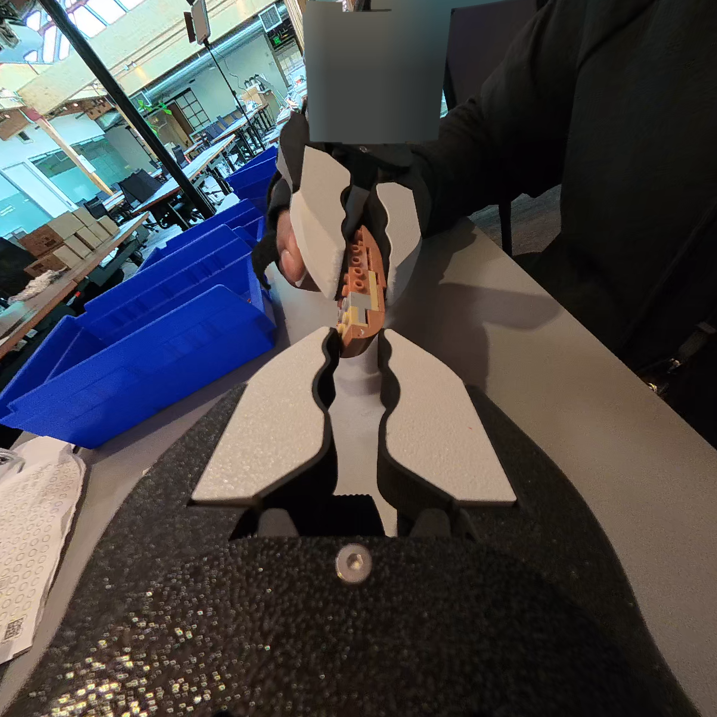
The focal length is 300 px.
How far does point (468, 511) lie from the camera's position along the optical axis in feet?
0.20

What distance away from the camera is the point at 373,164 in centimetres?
18.3

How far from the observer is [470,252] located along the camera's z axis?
341 millimetres

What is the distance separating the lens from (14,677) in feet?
0.72

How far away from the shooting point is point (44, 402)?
0.31 m

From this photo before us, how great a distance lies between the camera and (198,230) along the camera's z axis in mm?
769

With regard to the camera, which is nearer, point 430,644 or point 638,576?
point 430,644

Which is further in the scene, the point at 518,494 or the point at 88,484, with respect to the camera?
the point at 88,484

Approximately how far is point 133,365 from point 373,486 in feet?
0.92

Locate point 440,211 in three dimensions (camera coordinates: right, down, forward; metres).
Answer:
(0.096, -0.172, 0.352)

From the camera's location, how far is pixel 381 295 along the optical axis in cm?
13.7

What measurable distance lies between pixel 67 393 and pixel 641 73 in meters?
0.54

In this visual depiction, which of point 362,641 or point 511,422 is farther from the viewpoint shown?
point 511,422

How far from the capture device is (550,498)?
63mm

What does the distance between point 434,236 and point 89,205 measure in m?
6.33

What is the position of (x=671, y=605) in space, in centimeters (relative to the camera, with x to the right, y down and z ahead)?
(13.3, 10.5, 12.8)

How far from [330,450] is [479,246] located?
339mm
